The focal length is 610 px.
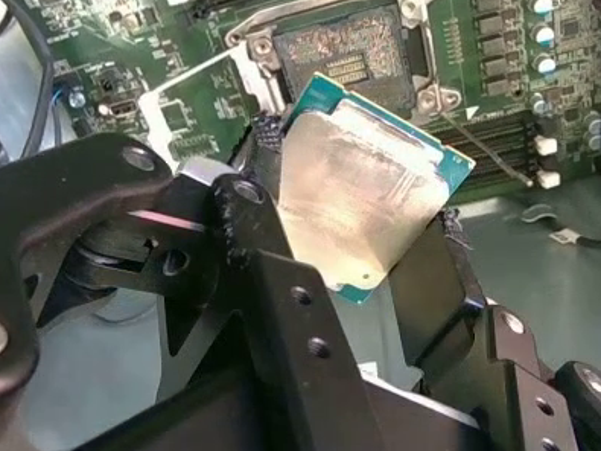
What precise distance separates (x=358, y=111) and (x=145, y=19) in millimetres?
181

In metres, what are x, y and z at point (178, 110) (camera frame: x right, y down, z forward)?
(-0.061, -0.058, 0.307)

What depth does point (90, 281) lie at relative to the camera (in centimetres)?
9.9

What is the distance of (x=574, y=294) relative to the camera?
263mm

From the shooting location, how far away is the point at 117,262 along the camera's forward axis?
0.336 feet

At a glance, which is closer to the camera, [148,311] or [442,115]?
[442,115]

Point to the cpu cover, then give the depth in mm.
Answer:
(423, 35), 279 mm

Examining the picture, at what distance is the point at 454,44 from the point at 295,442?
0.254 m

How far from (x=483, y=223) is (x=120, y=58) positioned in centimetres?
20.3

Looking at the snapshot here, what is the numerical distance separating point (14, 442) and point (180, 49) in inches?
9.89

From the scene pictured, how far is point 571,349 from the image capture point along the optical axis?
239 mm

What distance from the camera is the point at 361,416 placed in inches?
2.79

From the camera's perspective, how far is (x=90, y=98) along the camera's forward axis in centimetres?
30.4

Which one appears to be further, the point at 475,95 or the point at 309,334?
the point at 475,95

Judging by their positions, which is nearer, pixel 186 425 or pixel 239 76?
pixel 186 425

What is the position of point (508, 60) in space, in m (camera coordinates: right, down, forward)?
(0.099, -0.078, 0.285)

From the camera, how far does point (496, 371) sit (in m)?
0.101

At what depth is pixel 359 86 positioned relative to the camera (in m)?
0.293
